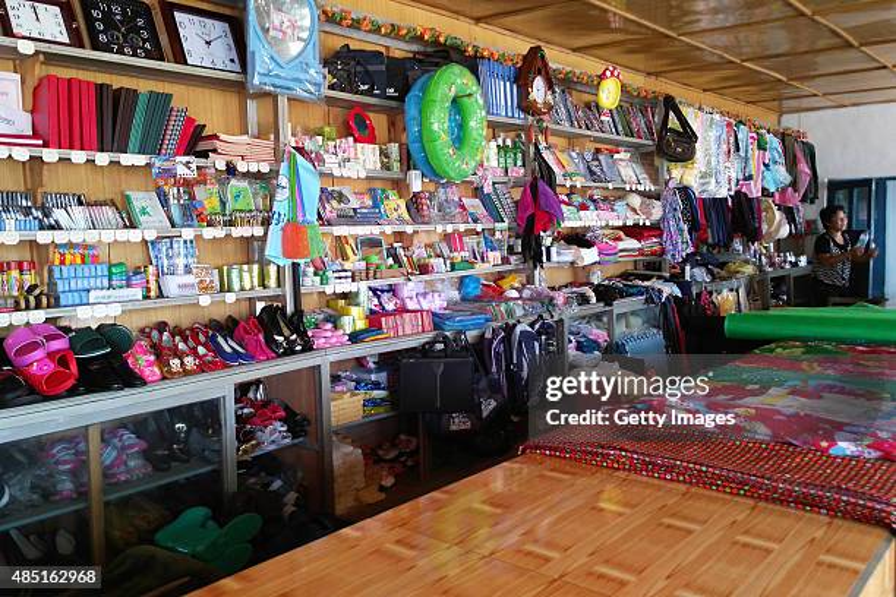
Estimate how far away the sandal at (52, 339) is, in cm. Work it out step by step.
Edges: (30, 326), (70, 348)
Physical size across the line of sight ≈ 19.3 cm
Size in the image = √((70 - 30)² + (348 - 326)²) = 46 px
Focal length ≈ 790 px
Distance from the camera = focal length × physical size / size in the image = 790 × 19.3 / 46 = 331.5 cm
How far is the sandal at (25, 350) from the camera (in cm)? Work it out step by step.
Edges: (7, 356), (42, 338)
Physical size across the line of sight ≈ 16.3 cm
Size in the image = √((42 - 7)² + (356 - 338)²) = 39 px
Distance from the camera = focal length × physical size / size in the image = 790 × 16.3 / 39 = 330.2 cm
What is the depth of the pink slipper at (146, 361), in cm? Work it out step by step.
Edges: (134, 339), (156, 382)
Physical size across the line of sight ≈ 22.2 cm
Size in the image = √((156 - 134)² + (382 - 339)²) = 48 px
Distance from the camera = focal length × physical size / size in the image = 790 × 22.2 / 48 = 365.4 cm
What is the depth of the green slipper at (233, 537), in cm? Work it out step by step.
Edges: (201, 559), (260, 516)
Physical size across the line of sight ≈ 31.6 cm
Size in the image = √((260 - 201)² + (559 - 516)²) = 73 px
Distance from the camera = focal length × physical size / size in the image = 790 × 31.6 / 73 = 342.0 cm
